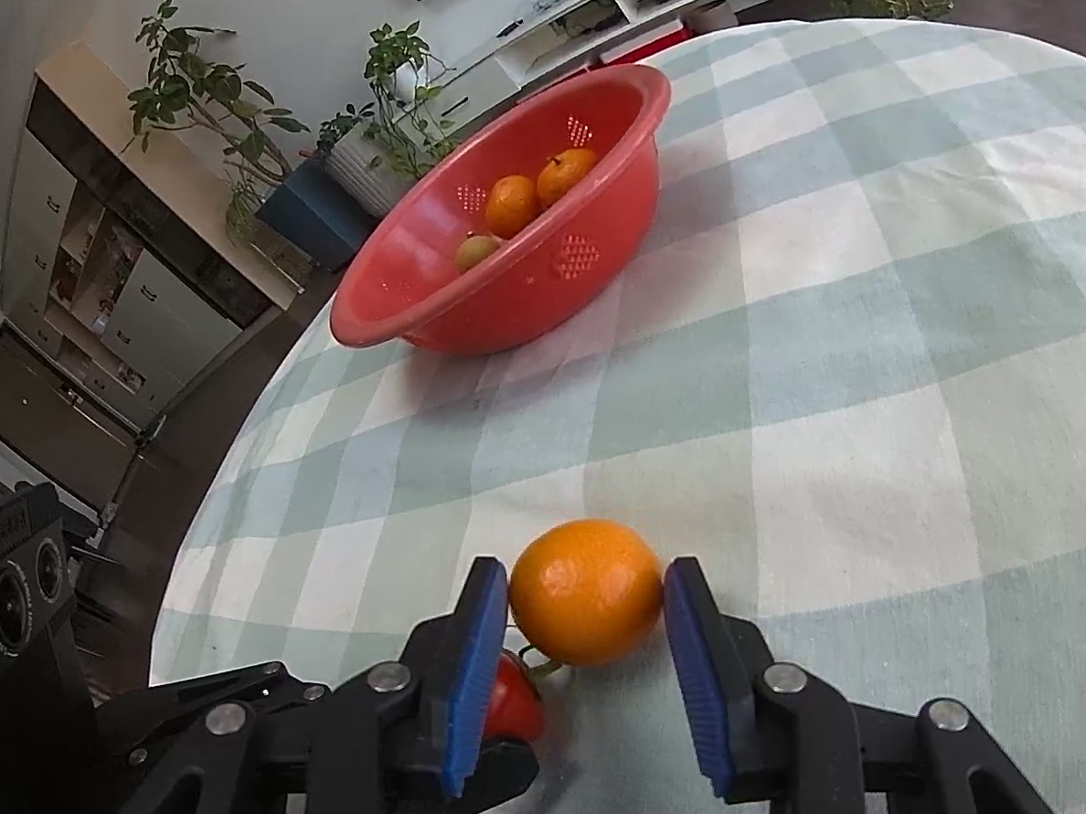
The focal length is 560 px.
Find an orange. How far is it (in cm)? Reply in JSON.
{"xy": [589, 582], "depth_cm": 11.9}
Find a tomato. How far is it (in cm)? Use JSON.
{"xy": [513, 714], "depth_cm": 12.0}
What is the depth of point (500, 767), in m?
0.11
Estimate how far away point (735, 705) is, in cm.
7.4
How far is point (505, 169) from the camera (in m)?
0.31
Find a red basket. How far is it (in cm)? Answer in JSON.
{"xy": [400, 285], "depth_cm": 29.5}
